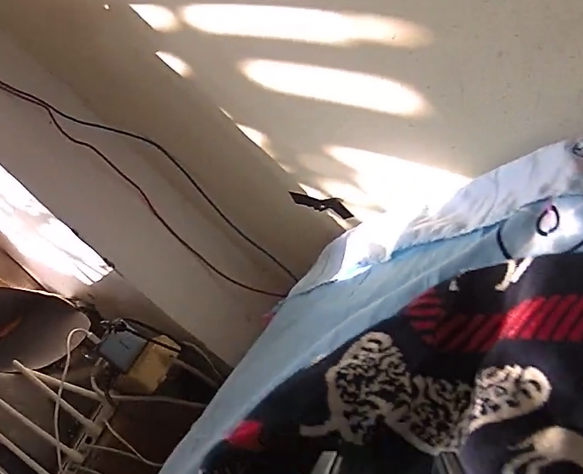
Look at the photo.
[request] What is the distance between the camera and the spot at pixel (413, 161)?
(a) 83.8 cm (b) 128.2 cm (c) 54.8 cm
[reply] c
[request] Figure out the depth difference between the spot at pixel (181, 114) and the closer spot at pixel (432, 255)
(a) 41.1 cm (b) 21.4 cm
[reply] b
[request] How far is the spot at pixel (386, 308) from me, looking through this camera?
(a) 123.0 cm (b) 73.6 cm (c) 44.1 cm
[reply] c
